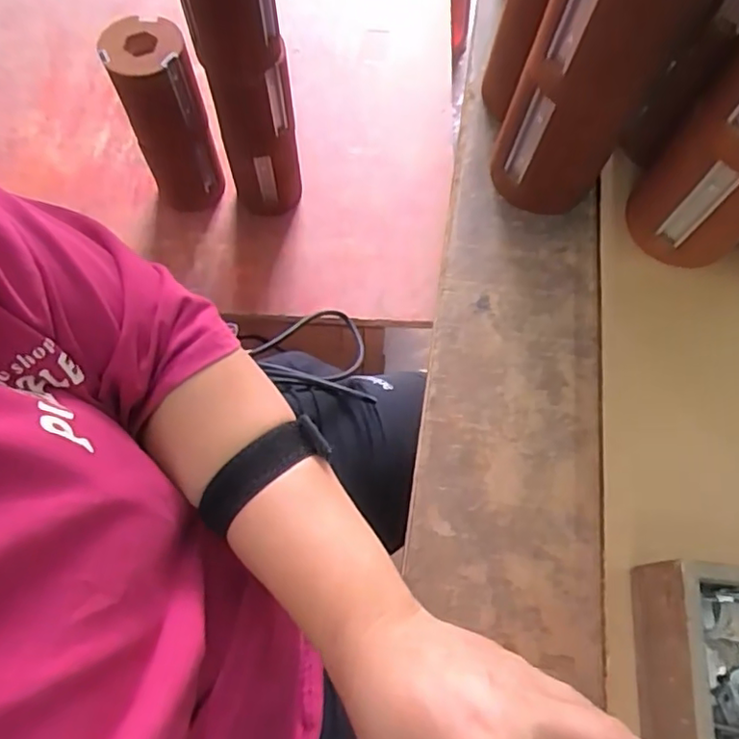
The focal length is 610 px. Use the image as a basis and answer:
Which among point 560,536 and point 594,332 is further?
point 594,332

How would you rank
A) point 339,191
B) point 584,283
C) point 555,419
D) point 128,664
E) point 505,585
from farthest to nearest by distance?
point 339,191 → point 584,283 → point 555,419 → point 505,585 → point 128,664

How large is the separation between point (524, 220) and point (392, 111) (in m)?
0.426

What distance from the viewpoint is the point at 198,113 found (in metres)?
0.637

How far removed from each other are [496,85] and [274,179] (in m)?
0.291

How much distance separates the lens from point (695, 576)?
301mm

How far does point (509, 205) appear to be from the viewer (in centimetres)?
47.1

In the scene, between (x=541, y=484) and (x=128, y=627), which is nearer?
(x=128, y=627)

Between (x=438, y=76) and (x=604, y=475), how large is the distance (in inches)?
24.76

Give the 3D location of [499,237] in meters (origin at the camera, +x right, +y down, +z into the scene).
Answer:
(0.099, -0.101, 0.463)

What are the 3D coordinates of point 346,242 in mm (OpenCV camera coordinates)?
(-27, -154, 739)

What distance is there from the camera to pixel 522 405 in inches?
16.32

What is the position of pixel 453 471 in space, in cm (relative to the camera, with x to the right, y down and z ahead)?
(5.5, 6.7, 39.7)

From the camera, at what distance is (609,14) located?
0.333 m

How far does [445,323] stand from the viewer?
43.7 cm

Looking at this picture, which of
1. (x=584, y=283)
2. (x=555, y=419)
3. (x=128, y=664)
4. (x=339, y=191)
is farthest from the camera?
(x=339, y=191)

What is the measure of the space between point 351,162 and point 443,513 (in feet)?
1.781

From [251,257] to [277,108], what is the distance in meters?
0.176

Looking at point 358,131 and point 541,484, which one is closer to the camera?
point 541,484

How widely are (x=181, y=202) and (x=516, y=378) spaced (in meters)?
0.493

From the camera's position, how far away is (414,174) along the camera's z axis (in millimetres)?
771

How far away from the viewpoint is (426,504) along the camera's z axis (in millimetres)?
388

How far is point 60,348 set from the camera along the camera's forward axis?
0.249 meters
